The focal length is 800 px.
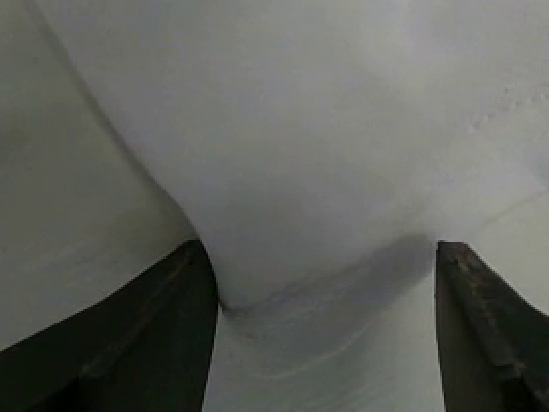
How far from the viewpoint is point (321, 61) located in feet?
0.459

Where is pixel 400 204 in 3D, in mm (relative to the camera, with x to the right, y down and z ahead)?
(25, 0, 155)

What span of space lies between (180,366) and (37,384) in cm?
4.2

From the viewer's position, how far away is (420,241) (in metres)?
0.161

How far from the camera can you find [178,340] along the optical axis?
4.87 inches

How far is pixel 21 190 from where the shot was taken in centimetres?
13.6

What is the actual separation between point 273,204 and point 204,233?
0.014m

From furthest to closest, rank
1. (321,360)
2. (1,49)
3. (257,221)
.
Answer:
(321,360), (257,221), (1,49)

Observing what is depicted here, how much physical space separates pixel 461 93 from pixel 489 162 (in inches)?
0.63

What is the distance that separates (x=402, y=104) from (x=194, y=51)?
40 mm

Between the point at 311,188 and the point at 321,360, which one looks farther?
the point at 321,360

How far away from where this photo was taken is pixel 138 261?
0.488 feet

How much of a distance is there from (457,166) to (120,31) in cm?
6.9

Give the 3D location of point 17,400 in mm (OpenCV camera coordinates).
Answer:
(-24, 18, 78)

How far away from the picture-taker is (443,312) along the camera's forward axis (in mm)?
133

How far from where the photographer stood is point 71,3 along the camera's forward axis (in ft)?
0.413

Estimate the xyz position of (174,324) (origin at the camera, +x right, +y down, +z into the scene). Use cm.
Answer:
(-1.5, 1.7, 12.0)

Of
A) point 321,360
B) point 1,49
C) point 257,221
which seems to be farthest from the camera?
point 321,360

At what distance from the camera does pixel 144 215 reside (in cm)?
14.5

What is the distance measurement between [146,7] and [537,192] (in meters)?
0.087

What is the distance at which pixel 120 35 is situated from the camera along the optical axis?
13.0 centimetres

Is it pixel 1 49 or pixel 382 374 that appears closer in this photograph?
pixel 1 49
